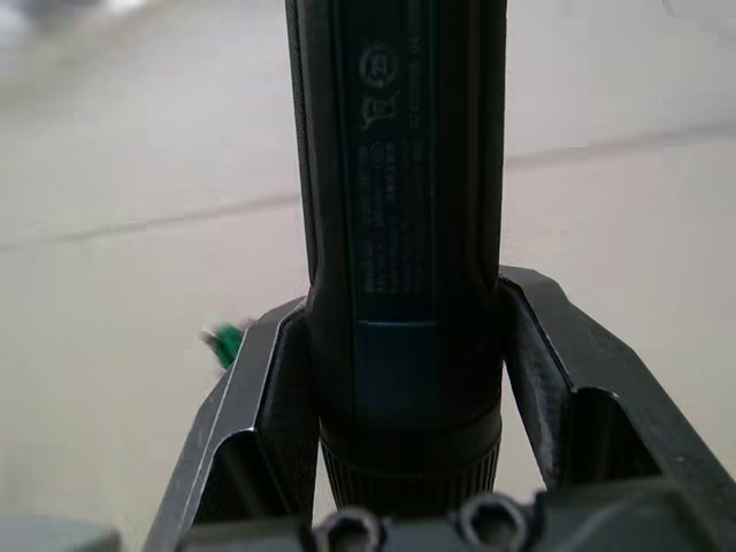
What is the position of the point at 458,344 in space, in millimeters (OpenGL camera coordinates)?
(14, -11, -72)

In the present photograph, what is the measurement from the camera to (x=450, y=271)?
0.068 m

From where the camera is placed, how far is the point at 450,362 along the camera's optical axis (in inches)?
2.87

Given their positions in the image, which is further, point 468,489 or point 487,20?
point 468,489

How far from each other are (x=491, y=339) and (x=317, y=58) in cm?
5.1

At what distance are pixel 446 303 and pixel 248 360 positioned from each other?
3.1cm

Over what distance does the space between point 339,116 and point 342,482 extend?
0.211 feet

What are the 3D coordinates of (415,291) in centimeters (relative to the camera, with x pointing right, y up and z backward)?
(0.7, -0.3, -6.8)

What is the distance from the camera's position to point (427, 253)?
66mm

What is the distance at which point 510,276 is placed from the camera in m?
0.078

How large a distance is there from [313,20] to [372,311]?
0.042 metres

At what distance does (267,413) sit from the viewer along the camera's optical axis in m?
0.062

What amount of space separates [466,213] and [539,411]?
31mm

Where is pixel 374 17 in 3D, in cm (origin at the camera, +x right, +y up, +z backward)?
(0.1, 3.4, -5.9)

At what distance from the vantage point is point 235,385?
65 mm

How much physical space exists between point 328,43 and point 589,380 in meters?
0.057

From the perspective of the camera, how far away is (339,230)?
66 millimetres

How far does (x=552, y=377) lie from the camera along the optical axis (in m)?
0.062

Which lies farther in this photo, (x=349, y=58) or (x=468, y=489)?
(x=468, y=489)

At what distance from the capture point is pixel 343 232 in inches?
2.61
